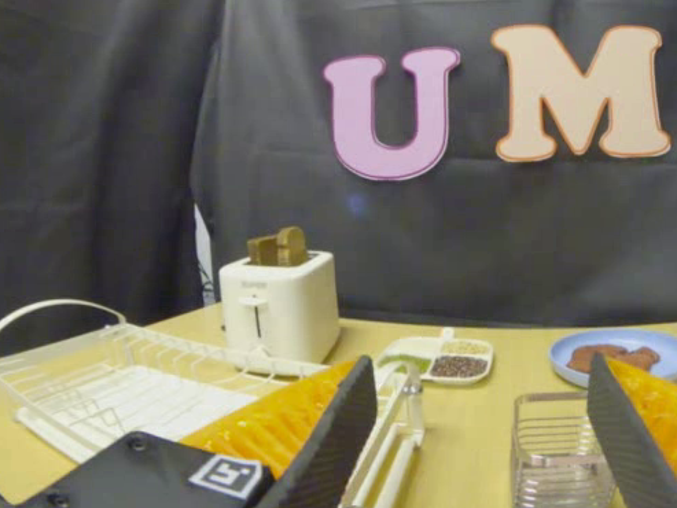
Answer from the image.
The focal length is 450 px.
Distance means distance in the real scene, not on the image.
1. how far between pixel [151, 302] and pixel [232, 151]
46.3 cm
2. What distance is pixel [158, 209] from the camera at?
104.3 cm
3. Pixel [593, 109] to pixel [158, 209], how far?
103.5 cm
4. What's the depth to pixel [514, 183]?
87.4 cm
5. Along the viewing direction, how far away is pixel [151, 302]?
104.1 cm
